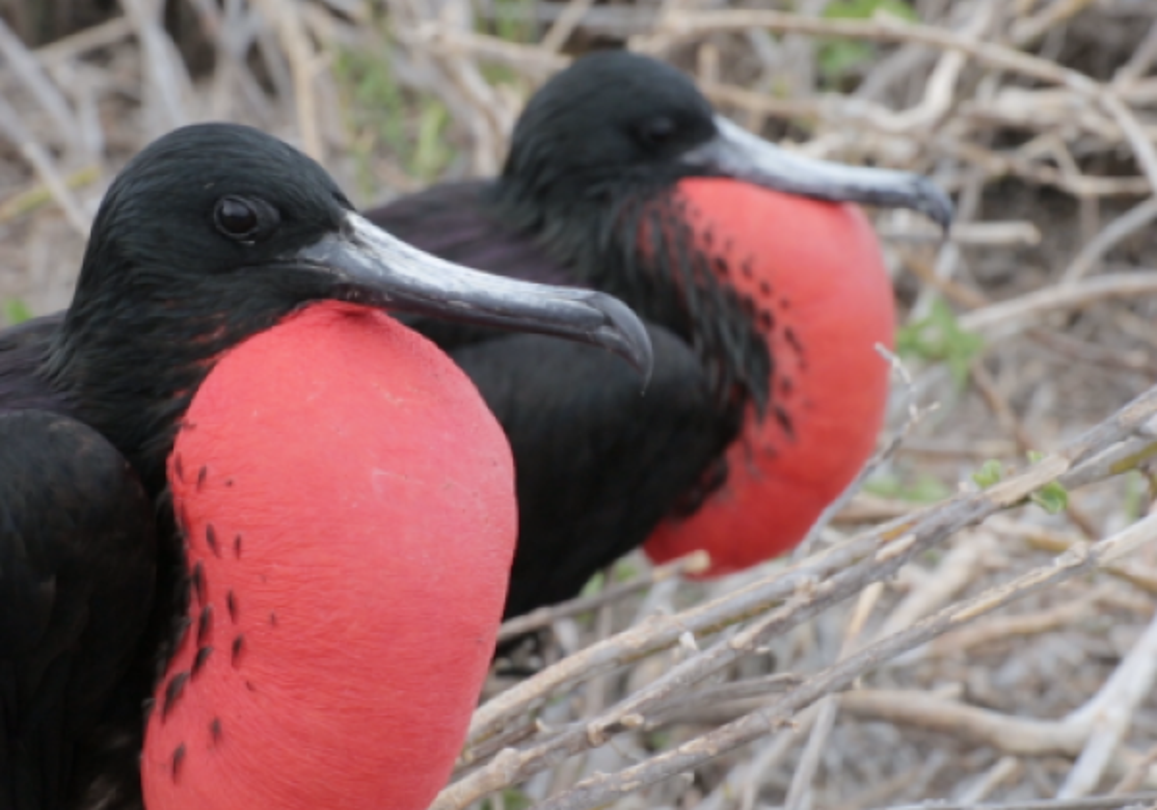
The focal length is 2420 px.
Depth of the frigatebird near (702, 305) from the viewer?
36.9 inches
